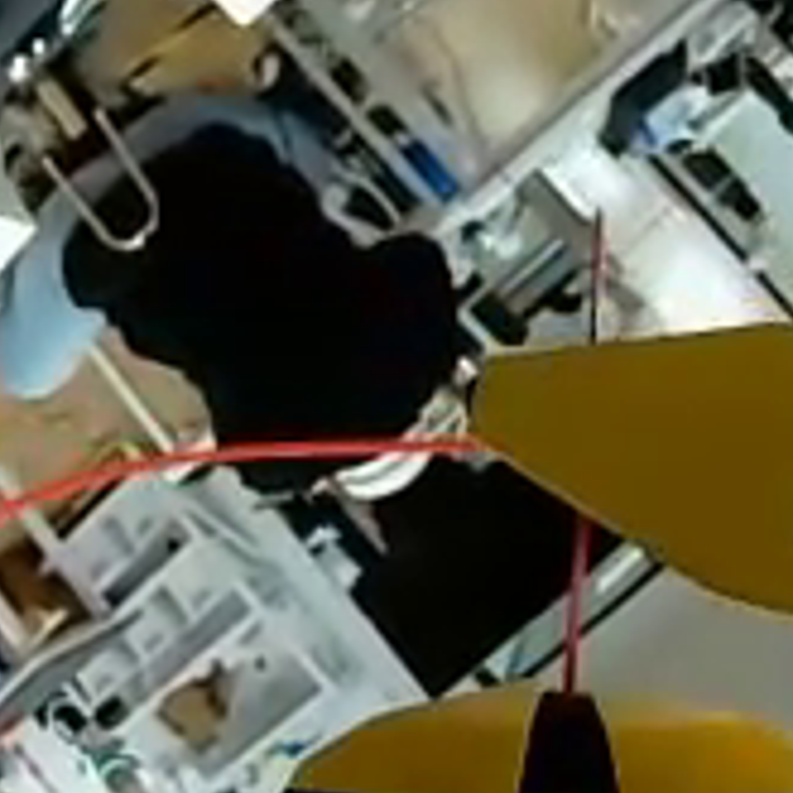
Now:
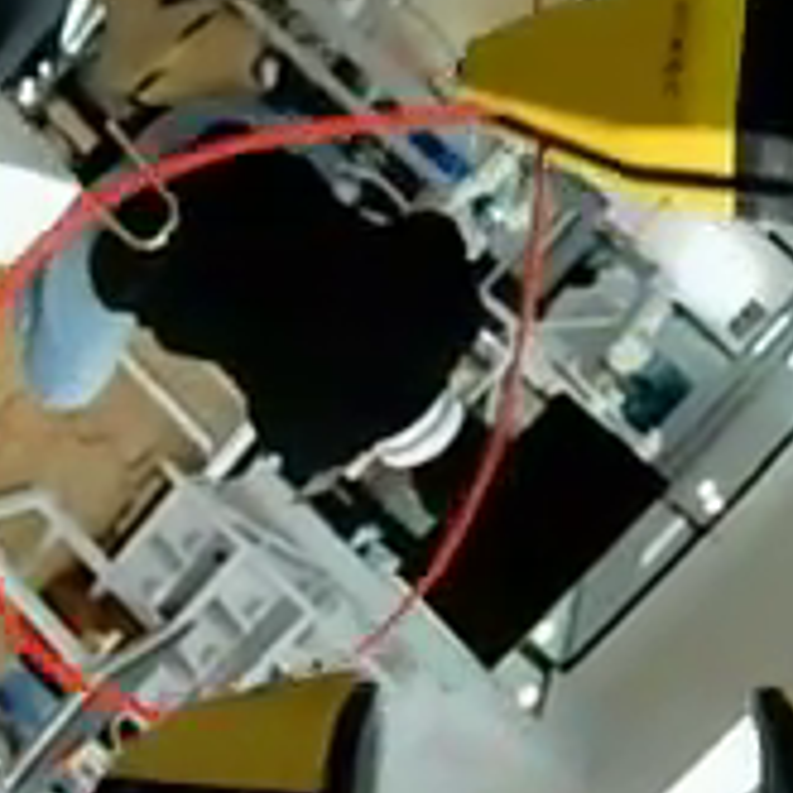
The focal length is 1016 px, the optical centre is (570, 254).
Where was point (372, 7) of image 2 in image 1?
[382, 11]
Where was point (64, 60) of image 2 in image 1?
[59, 39]
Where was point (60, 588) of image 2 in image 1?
[7, 564]
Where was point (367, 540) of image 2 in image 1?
[323, 541]
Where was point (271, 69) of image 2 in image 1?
[272, 66]
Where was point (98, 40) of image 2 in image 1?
[96, 20]
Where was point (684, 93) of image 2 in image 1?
out of view
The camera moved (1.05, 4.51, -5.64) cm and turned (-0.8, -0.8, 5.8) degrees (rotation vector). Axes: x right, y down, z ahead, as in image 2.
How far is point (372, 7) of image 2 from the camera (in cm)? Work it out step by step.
Match in image 1: (382, 11)
Lens distortion: too large to triangulate
Depth ≈ 255.9 cm
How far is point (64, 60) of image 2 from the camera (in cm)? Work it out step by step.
Match in image 1: (59, 39)
Lens distortion: too large to triangulate
Depth ≈ 173.0 cm
